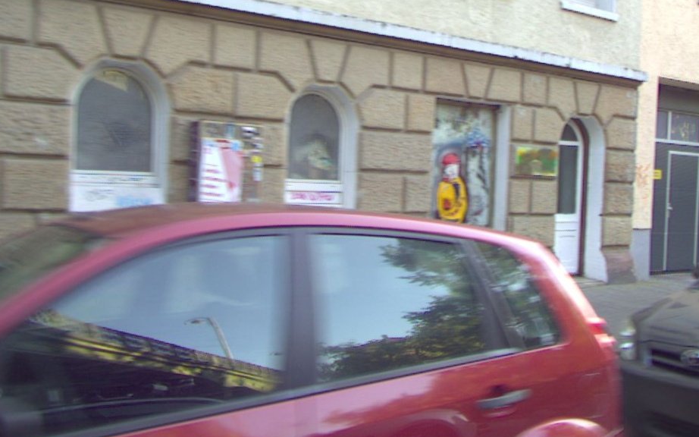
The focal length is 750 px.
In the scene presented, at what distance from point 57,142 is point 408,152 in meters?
4.03

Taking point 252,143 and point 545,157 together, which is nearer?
point 252,143

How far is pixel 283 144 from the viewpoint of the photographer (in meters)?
8.32

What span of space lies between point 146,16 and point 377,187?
10.4 ft

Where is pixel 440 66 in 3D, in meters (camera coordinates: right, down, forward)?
(1.10, -1.79, 9.14)

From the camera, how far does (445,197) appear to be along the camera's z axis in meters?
9.62

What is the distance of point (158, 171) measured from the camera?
23.9ft

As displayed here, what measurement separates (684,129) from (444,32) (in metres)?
6.11

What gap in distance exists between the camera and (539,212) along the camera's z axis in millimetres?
10398

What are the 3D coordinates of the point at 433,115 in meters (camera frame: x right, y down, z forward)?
(1.07, -1.26, 9.54)

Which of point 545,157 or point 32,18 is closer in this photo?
point 32,18

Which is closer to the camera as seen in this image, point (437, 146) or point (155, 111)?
point (155, 111)

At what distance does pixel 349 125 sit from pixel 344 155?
1.10 ft

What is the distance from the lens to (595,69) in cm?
1064

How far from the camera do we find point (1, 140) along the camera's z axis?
249 inches

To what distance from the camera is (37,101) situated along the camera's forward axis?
21.5 ft

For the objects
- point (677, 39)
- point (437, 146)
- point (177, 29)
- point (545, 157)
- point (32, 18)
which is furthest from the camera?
point (677, 39)

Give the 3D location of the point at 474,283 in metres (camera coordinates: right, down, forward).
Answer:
(0.43, 0.22, 2.62)

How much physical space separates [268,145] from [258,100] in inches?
18.0

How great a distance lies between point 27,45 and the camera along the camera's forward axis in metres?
6.45

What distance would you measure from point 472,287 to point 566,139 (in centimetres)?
920

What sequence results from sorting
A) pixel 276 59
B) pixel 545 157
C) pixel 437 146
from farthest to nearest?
1. pixel 545 157
2. pixel 437 146
3. pixel 276 59

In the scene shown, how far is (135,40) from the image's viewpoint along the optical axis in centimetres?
698
